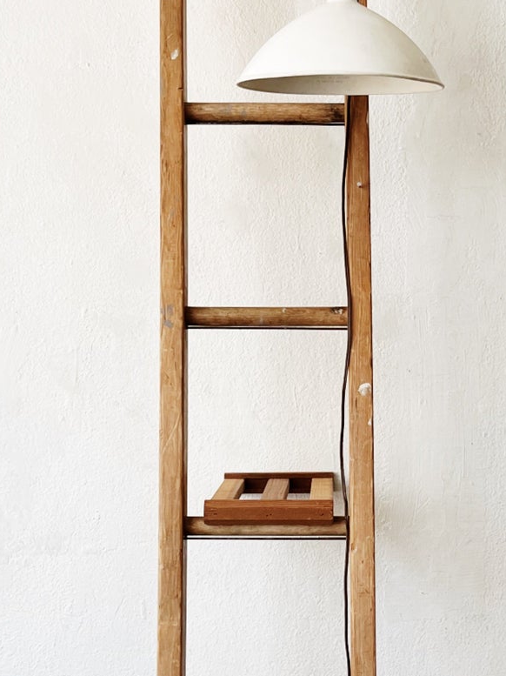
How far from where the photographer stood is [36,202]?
2.64 metres

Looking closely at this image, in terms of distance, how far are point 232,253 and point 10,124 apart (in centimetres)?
50

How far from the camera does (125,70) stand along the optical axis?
8.63 feet

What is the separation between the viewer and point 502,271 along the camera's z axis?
8.40 ft

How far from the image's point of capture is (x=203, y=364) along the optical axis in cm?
260

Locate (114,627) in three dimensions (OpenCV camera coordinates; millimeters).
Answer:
(-277, 579, 2629)

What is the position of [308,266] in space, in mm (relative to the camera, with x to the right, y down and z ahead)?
(109, -137, 2588)

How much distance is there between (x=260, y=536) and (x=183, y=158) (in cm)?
65

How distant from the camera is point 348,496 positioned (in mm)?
2394

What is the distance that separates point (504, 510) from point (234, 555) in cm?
54

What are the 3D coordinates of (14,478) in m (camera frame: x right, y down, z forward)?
(-0.47, 0.28, 2.65)

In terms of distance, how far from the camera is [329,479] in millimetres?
2446

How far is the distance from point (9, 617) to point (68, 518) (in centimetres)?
23

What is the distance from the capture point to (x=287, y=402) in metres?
2.59

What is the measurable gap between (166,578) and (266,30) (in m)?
1.08

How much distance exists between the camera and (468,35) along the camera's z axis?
2.57 m

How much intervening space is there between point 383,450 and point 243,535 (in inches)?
18.9

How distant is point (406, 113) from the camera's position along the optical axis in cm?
257
